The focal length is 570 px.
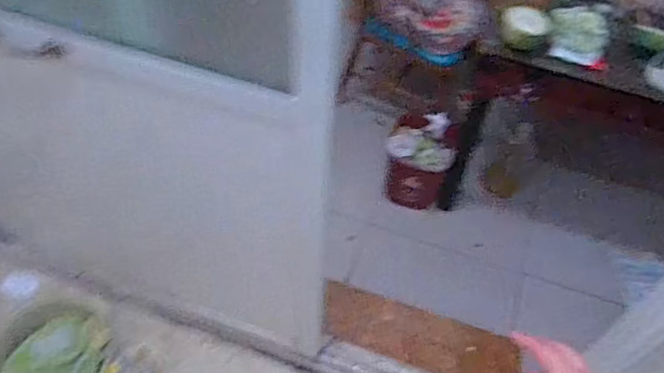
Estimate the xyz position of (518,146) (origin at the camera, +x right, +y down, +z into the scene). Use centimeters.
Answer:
(57.9, -12.3, 177.6)

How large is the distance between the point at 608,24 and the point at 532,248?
2.435 feet

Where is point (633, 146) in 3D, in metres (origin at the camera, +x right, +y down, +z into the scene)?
(0.826, -0.108, 1.563)

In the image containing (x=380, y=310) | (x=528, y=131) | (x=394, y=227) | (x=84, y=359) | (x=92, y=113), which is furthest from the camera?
(x=394, y=227)

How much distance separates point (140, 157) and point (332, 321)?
65.8cm

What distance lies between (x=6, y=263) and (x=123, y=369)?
40.9 centimetres

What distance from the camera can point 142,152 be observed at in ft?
4.652

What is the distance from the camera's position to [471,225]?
190.4 cm

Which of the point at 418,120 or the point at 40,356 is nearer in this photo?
the point at 40,356

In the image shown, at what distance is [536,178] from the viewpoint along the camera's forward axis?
70.47 inches

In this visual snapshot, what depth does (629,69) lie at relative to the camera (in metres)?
1.430

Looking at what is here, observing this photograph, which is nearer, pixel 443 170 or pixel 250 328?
pixel 250 328

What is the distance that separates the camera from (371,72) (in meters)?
1.913

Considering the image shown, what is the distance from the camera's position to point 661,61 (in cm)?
141.1

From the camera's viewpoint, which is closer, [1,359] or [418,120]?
[1,359]

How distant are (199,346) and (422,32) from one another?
1149 millimetres

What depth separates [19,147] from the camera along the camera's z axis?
1.380m

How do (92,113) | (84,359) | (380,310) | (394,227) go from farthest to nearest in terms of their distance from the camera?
1. (394,227)
2. (380,310)
3. (92,113)
4. (84,359)

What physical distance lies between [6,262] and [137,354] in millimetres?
414

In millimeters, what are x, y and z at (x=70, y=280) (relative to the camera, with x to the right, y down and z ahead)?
(-651, 233, 1421)

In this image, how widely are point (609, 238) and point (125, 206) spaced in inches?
54.96

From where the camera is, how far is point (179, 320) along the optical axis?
1.357 m

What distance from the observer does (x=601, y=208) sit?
1.714 meters
